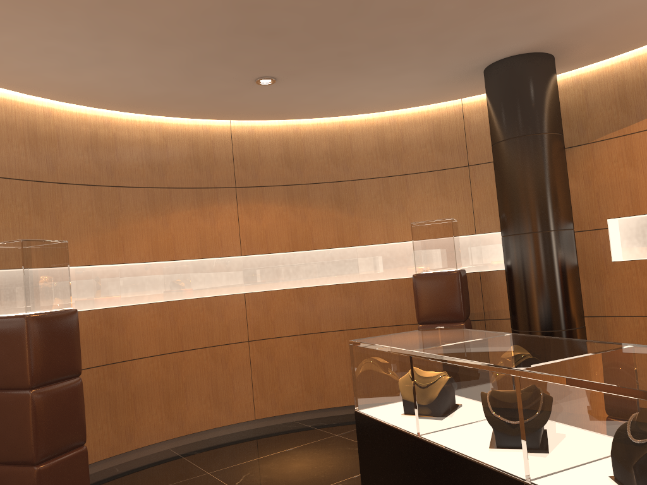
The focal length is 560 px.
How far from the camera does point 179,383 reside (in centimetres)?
560

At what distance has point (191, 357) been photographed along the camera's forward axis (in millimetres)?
5697

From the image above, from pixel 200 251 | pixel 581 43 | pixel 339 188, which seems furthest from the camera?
pixel 339 188

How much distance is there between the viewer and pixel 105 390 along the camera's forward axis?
511 cm

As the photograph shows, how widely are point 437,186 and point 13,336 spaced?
4.31m

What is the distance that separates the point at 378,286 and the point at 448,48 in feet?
8.88

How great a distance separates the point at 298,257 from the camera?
6221 millimetres

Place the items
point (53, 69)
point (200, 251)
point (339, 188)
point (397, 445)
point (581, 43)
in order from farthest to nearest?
1. point (339, 188)
2. point (200, 251)
3. point (581, 43)
4. point (53, 69)
5. point (397, 445)

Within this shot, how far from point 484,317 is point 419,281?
42.8 inches

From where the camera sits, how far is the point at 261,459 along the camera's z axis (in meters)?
4.96

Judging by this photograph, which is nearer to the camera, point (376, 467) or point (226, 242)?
point (376, 467)

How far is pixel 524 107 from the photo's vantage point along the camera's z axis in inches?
189

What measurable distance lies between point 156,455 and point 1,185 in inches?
111

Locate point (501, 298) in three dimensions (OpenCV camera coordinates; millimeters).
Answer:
(1874, 589, 5905)

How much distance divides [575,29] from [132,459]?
17.6 ft

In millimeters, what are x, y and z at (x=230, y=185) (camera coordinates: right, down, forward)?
(-1001, -618, 6059)

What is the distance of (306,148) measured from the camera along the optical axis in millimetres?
6314

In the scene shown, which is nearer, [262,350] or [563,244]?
[563,244]

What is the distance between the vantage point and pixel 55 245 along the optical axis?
3.98 metres

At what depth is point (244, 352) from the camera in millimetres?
5960

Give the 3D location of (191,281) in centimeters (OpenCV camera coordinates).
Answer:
(-136, 40, 577)

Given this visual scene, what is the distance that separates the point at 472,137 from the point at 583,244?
1.58 meters

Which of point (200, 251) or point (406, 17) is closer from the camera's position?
point (406, 17)
